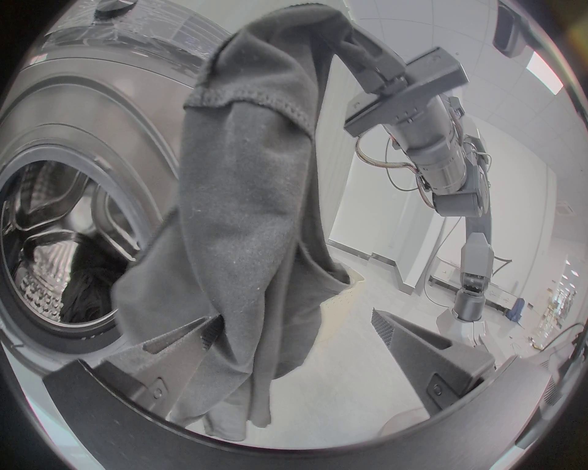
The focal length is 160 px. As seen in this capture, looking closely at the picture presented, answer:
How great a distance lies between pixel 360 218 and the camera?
2.296 meters

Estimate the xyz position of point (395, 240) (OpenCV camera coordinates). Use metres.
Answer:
(1.544, 0.099, 2.135)

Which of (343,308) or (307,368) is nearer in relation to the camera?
(307,368)

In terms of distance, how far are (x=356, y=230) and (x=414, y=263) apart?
1091 mm

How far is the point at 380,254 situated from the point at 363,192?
99.4 cm

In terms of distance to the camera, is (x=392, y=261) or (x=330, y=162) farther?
(x=392, y=261)

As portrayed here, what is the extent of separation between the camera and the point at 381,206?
2.136m

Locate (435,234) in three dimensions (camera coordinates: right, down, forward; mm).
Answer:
(1375, -2, 1214)

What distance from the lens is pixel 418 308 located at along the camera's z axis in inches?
45.74

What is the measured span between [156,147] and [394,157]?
2616 millimetres

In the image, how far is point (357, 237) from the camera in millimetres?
2359

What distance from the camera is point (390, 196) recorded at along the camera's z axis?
6.759 feet

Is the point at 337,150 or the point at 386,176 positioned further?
the point at 386,176

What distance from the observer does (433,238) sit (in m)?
1.227

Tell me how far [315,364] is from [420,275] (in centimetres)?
145.7

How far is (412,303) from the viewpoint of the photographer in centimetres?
123.7

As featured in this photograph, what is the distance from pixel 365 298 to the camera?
114.9 centimetres

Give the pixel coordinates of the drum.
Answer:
(44, 202)
